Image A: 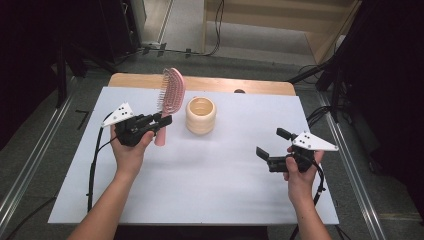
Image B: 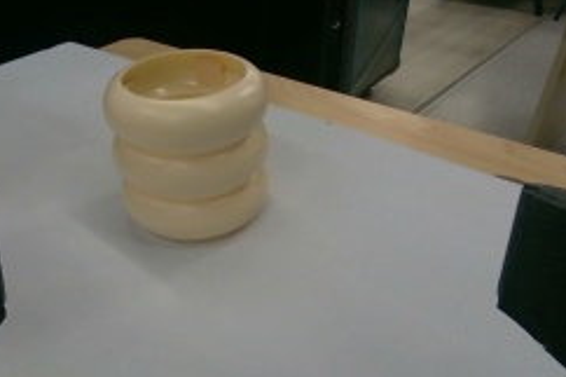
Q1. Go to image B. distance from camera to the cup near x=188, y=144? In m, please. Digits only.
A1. 0.287

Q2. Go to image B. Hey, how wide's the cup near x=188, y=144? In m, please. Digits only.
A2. 0.095

